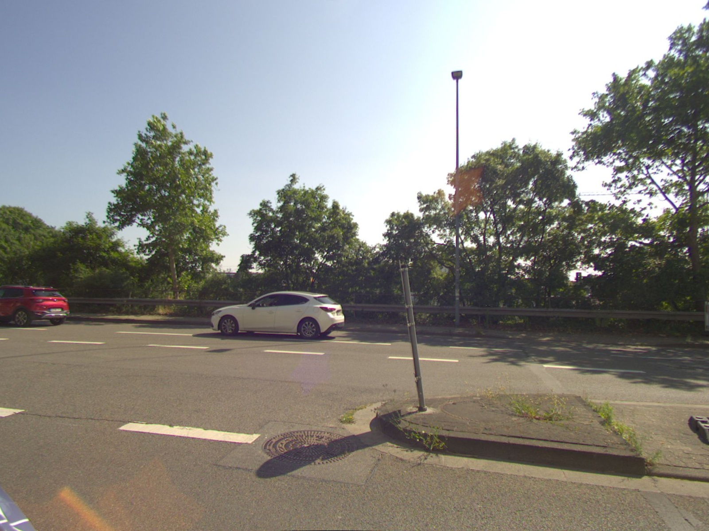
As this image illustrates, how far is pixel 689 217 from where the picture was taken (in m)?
17.7

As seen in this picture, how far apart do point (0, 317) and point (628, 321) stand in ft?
76.5

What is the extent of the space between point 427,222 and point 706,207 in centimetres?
1061

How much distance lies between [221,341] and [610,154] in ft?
57.2

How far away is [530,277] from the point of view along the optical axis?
19.5m

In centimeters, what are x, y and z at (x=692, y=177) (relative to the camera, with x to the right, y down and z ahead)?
(1312, -332, 1784)

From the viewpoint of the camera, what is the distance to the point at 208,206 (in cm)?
2391

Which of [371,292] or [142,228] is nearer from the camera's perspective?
[371,292]

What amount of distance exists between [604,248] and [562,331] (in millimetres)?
8012

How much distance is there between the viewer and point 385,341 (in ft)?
44.2

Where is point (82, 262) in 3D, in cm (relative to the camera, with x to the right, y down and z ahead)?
(-1740, -19, 2742)

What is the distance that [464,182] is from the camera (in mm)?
19125

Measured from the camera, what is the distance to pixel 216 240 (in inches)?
856

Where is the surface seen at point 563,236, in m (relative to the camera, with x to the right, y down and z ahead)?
(8.93, -1.23, 19.39)

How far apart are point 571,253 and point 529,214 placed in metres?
2.63

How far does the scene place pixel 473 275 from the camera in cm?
1919

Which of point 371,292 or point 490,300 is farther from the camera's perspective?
point 371,292

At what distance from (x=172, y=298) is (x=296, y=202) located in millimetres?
8798

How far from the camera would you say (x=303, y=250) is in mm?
21162

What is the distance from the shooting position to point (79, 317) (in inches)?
629

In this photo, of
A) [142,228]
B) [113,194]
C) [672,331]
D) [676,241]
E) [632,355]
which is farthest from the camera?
[142,228]

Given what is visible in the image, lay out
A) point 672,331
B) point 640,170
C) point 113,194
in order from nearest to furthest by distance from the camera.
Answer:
point 672,331
point 640,170
point 113,194
